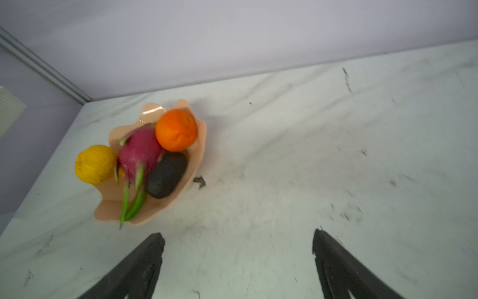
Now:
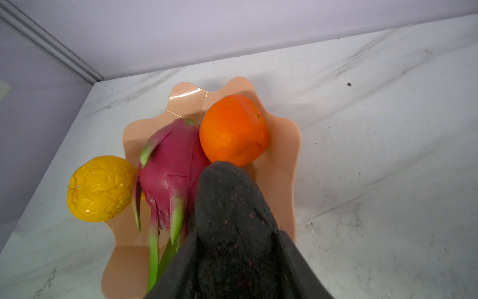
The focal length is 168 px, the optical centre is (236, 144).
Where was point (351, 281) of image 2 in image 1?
[234, 204]
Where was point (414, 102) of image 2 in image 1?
[278, 112]
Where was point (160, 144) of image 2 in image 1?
[132, 136]
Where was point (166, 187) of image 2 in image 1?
[134, 159]
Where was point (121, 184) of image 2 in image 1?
[108, 159]
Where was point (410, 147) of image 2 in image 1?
[272, 135]
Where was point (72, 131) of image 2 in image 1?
[64, 140]
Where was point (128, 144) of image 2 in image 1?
[111, 141]
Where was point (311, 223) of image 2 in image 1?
[219, 179]
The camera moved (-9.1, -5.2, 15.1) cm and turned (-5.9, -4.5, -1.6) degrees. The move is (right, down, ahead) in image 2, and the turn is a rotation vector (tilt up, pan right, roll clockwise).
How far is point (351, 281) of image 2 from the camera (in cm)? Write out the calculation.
In image 1: (234, 204)
Lens distortion: small, but non-square pixels can throw off triangulation
Depth by eye ≈ 15.9 cm
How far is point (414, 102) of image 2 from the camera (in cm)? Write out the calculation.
In image 1: (278, 112)
Lens distortion: small
Without the rotation = (278, 112) rotated by (5.9, 4.5, 1.6) degrees = (295, 94)
Disparity in x = 295 − 414 = -119 px
Pixels from centre = 295 − 236 = 59 px
Depth = (focal length × move right − pixels from centre × move ahead) ÷ disparity = (168 × (-9.1) − 59 × 15.1) ÷ (-119) = (-1528.8 − 890.9) ÷ (-119) = -2419.7 ÷ (-119) = 20.3 cm
